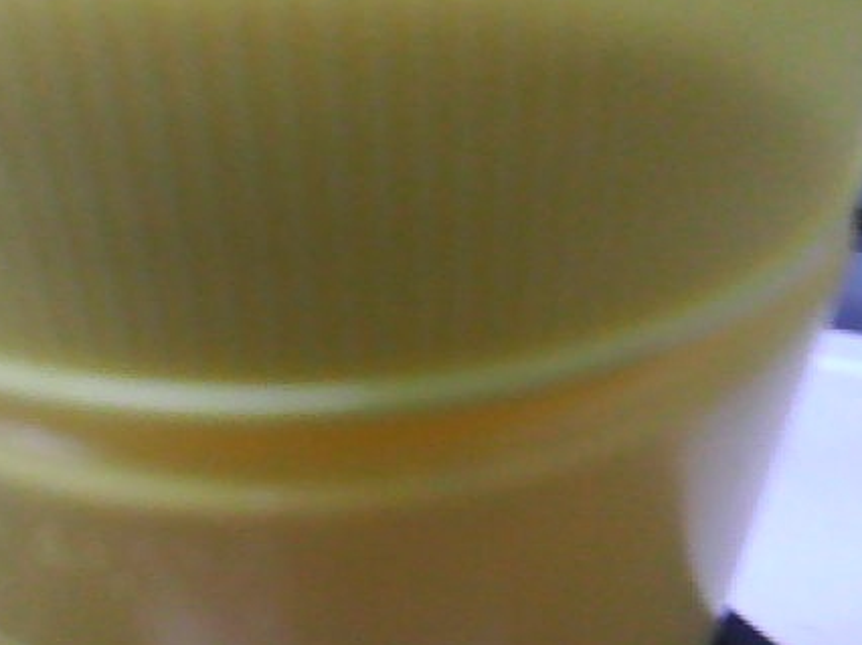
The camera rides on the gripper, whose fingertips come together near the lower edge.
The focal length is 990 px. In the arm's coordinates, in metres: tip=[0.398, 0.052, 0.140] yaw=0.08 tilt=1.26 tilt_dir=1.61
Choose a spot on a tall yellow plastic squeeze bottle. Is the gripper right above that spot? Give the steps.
Tall yellow plastic squeeze bottle: pixel (308, 290)
Going straight down, the gripper lands at: (383, 632)
Gap right in the image ≈ -0.011 m
Gap up in the image ≈ -0.012 m (as if seen from straight overhead; perspective puts the point's pixel above the landing spot)
Image right, in the arm's axes = (cos(yaw), sin(yaw)) = (cos(0.08), sin(0.08)) = (0.997, 0.080)
Image up, in the arm's axes = (-sin(yaw), cos(yaw)) = (-0.080, 0.997)
Move = gap right × image right + gap up × image up = -0.011 × (0.997, 0.080) + (-0.012) × (-0.080, 0.997) = (-0.010, -0.013) m
New position = tip + move = (0.398, 0.052) + (-0.010, -0.013) = (0.388, 0.039) m
Distance to move = √((-0.010)² + (-0.013)²) = 0.016 m
Lined up (within 0.02 m)? 0.016 < 0.02, so yes
